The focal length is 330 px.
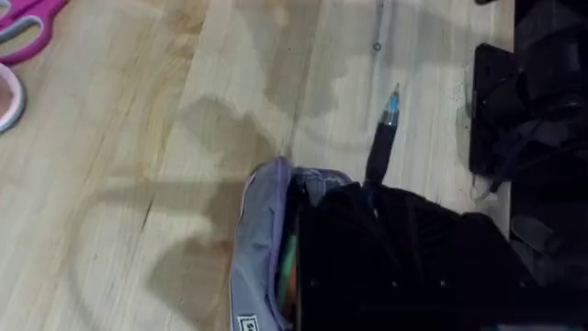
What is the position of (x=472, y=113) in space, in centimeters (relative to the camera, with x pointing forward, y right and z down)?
(46.7, 25.3, -7.7)

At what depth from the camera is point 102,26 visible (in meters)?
0.368

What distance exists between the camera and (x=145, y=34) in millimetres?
378

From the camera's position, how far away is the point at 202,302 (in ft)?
1.106

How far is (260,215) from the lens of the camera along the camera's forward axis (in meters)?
0.282

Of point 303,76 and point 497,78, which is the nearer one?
point 303,76

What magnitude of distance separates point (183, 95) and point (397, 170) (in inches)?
10.74

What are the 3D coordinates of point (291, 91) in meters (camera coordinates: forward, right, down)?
(0.408, 0.000, -0.095)

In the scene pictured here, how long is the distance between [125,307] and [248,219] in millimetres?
148

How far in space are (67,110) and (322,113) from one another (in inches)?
10.87

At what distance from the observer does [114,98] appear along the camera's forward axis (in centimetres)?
35.6

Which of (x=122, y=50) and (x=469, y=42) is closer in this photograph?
(x=122, y=50)

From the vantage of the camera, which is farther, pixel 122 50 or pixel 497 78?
pixel 497 78

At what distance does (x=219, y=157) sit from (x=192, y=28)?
158mm

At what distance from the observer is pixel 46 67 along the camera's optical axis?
1.133 ft

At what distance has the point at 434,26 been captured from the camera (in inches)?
19.05

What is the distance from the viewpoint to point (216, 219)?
35.7cm
